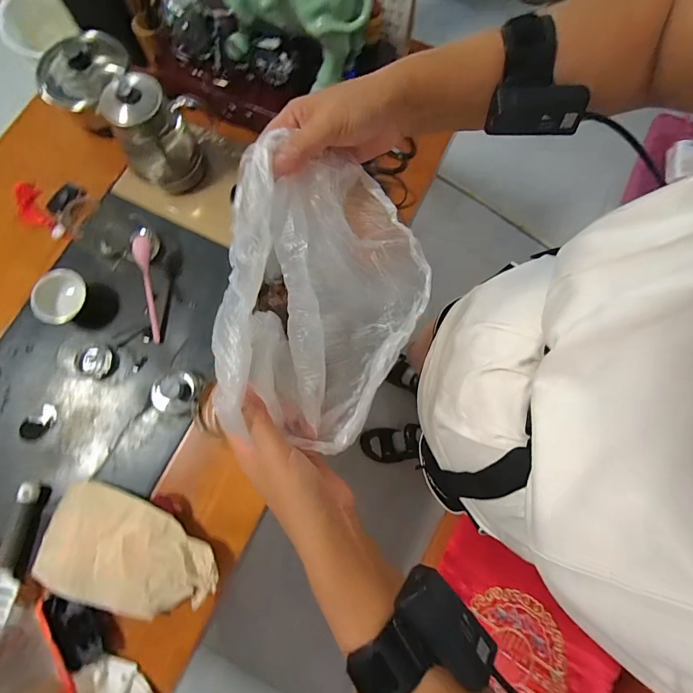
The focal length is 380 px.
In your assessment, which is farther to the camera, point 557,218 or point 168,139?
point 557,218

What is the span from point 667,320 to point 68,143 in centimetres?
98.4

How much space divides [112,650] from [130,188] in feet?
2.47

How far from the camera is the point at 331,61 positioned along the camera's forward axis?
0.61m

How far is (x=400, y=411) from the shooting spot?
4.543 feet

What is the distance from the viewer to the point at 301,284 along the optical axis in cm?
31.7

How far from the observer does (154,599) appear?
549mm

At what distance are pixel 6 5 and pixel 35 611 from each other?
1501 mm

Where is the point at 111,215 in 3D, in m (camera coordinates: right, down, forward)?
(-0.420, -0.234, 0.687)

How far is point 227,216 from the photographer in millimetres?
760

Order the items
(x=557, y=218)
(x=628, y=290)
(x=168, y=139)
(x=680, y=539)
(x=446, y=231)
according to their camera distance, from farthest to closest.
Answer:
(x=446, y=231) → (x=557, y=218) → (x=168, y=139) → (x=628, y=290) → (x=680, y=539)

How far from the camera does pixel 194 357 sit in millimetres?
658

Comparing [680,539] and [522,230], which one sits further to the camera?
[522,230]

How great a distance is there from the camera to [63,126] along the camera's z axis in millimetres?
751

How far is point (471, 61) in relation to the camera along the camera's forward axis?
0.30 metres

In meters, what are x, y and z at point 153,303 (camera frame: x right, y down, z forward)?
(-0.340, -0.075, 0.678)

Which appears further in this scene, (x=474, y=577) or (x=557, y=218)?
(x=557, y=218)

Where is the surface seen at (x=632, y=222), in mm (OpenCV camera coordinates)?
(177, -77, 238)

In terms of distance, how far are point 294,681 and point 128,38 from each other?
1686mm

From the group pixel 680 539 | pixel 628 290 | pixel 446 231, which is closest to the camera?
pixel 680 539

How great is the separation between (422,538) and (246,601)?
0.60 meters

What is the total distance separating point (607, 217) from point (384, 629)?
319mm

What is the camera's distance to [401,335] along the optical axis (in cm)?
32.8
